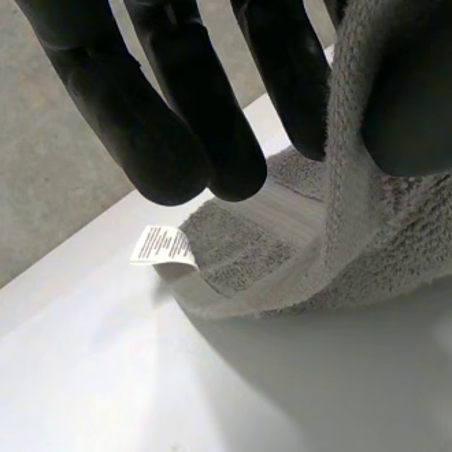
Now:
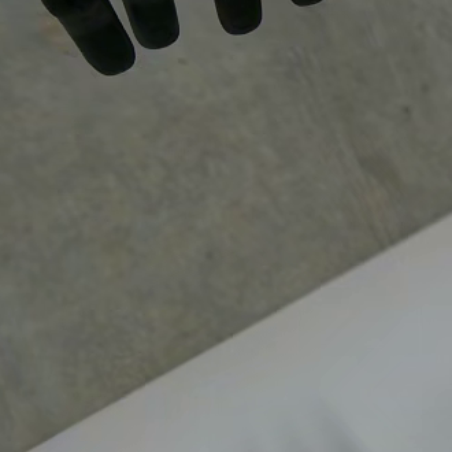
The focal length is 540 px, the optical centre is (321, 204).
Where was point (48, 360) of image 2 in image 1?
out of view
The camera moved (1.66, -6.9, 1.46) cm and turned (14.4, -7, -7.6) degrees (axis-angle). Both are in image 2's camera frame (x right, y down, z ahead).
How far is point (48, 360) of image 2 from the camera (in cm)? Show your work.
Same point in image 1: out of view, so can't triangulate
Depth ≈ 59.8 cm
